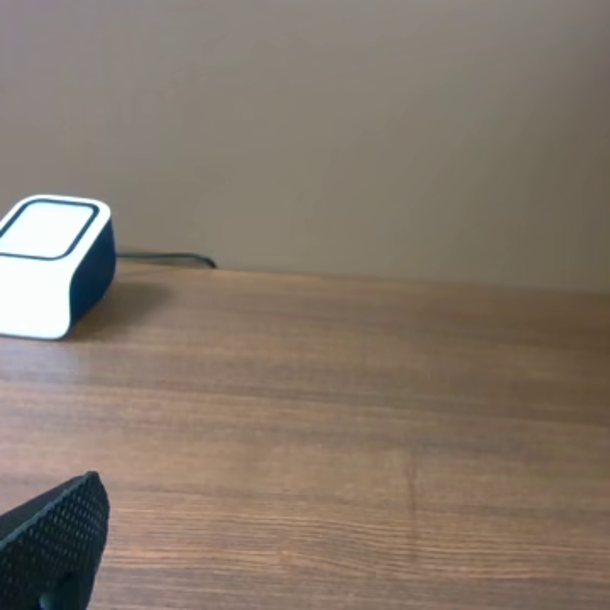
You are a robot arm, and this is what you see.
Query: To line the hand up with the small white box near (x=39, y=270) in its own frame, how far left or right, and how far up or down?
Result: The sideways and vertical offset from the gripper's axis to the small white box near (x=39, y=270) is 271 millimeters to the left and 89 millimeters down.
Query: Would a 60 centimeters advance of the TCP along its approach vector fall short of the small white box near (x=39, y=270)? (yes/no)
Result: No
